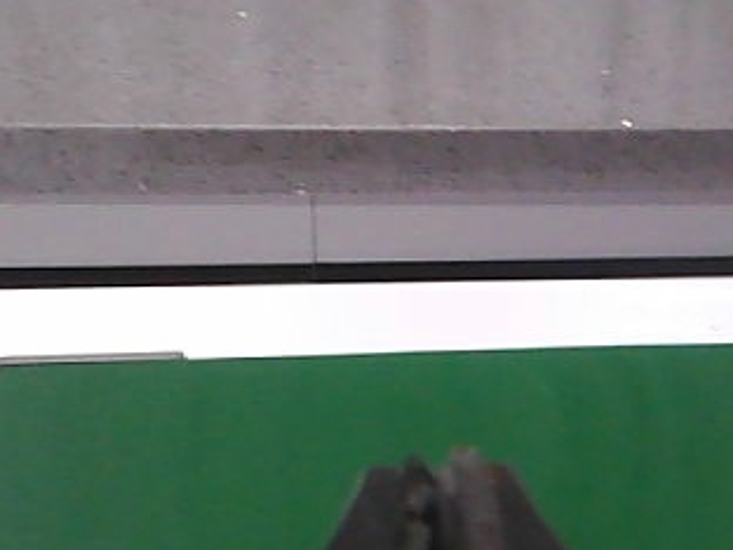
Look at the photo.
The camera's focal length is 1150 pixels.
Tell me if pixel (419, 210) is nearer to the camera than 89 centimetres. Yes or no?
yes
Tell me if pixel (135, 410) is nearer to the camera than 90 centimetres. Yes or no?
yes
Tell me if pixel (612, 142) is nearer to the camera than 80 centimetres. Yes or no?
yes
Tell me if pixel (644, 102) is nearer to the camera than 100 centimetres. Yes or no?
yes
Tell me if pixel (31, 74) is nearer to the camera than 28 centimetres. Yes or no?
no
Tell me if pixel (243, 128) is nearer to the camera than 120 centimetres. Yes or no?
yes
